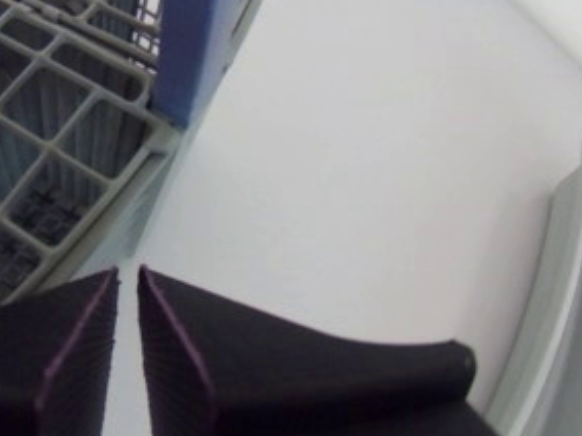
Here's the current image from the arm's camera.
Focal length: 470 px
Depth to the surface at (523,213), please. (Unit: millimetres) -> About 336 millimetres.
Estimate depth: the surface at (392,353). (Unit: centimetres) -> Looks like 5.2 centimetres.
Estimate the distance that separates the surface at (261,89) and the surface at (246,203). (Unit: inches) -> Approximately 3.1 inches.
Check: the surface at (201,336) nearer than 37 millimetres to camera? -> No.
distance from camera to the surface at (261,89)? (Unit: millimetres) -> 275 millimetres from the camera.
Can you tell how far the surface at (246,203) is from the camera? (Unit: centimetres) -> Maybe 24.2 centimetres.
